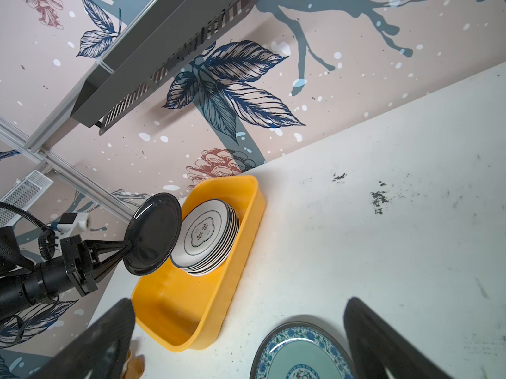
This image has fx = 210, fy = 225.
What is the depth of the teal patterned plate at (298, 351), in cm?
30.0
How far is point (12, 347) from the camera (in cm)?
55.4
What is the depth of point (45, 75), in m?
0.544
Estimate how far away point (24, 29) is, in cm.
48.1
